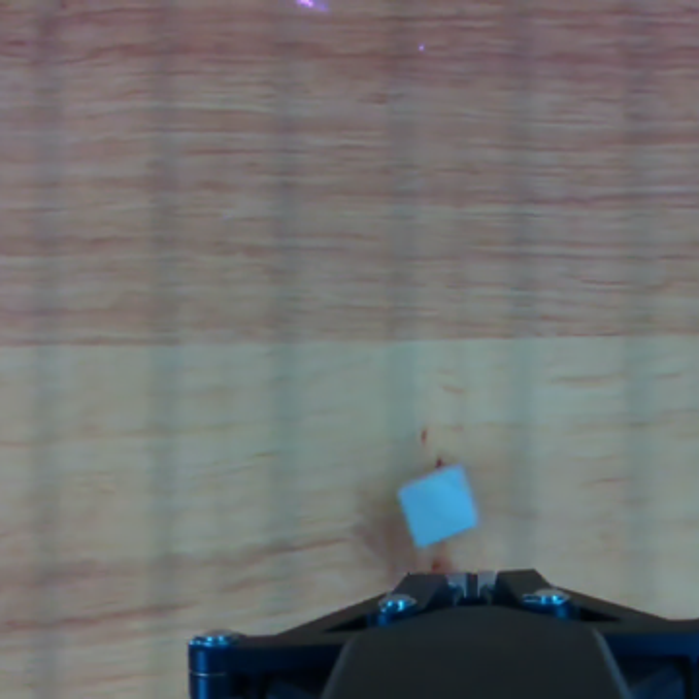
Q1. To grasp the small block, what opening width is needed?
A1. roughly 0.023 m

